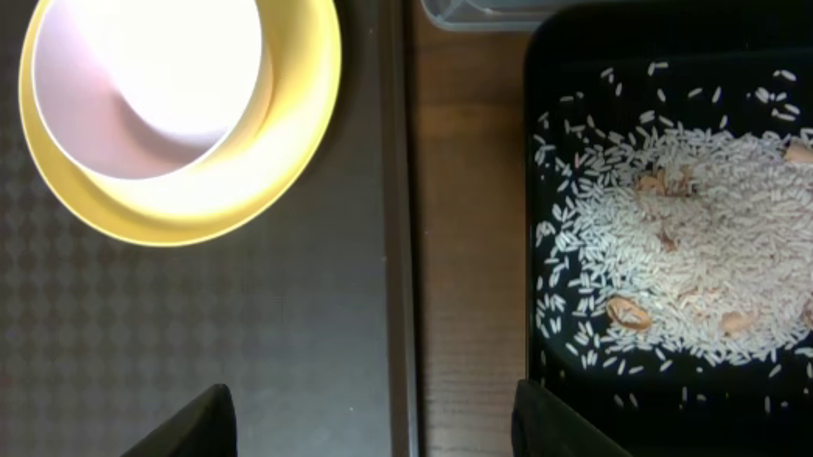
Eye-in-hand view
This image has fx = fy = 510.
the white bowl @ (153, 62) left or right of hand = Left
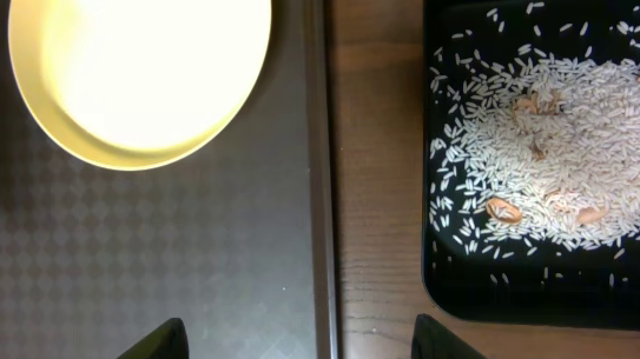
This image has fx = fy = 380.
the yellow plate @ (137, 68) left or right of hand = Left
